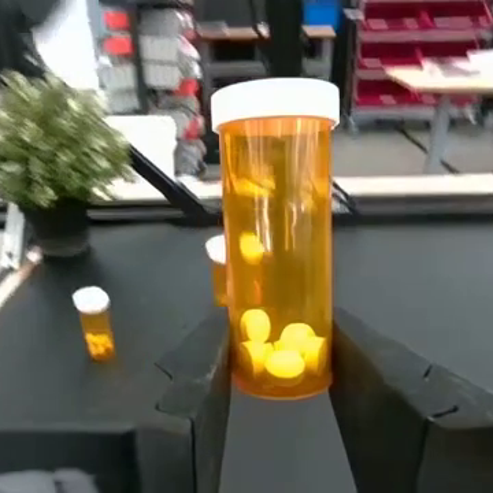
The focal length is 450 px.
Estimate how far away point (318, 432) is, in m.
0.327
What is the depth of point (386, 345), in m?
0.082
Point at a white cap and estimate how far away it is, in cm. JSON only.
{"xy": [264, 97], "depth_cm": 7.9}
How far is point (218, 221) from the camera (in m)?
0.643
